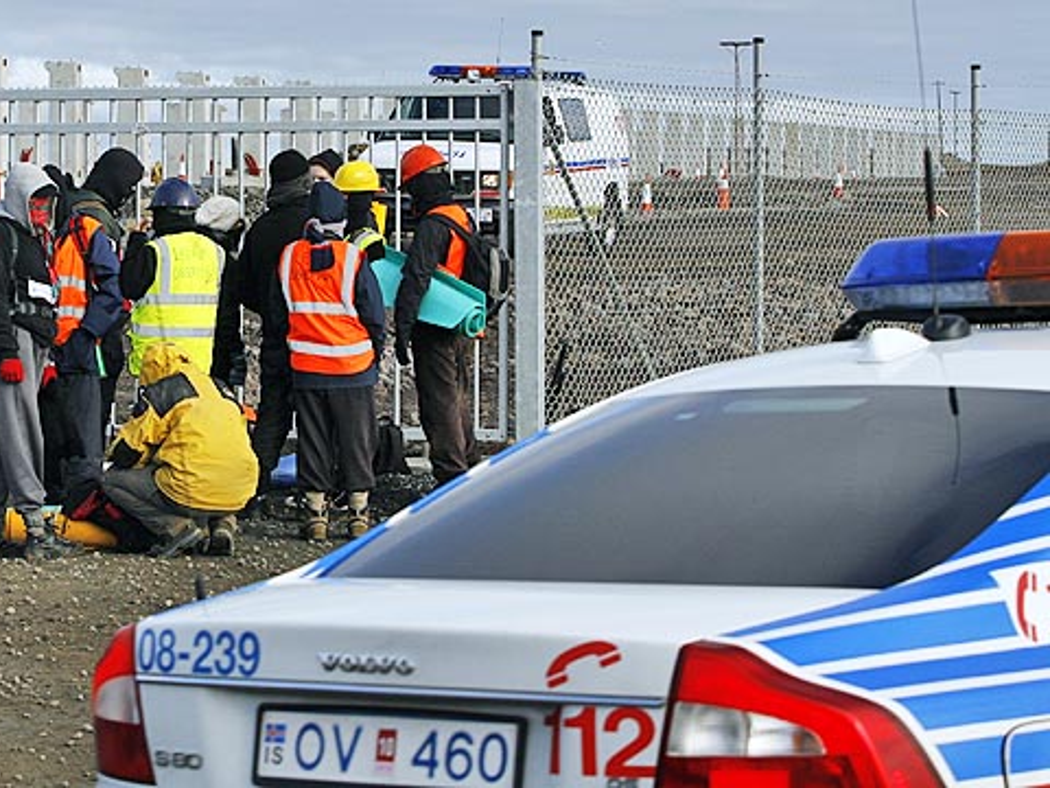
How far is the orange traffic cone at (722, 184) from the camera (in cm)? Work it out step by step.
Opposite edges: (722, 166), (724, 210)
True size ≈ 29.3 cm
Apparent size = √((724 - 722)² + (210 - 166)²) = 44 px
Focal length ≈ 2630 px
Distance from the camera = focal length · true size / apparent size = 2630 · 29.3 / 44 = 1751.3 cm
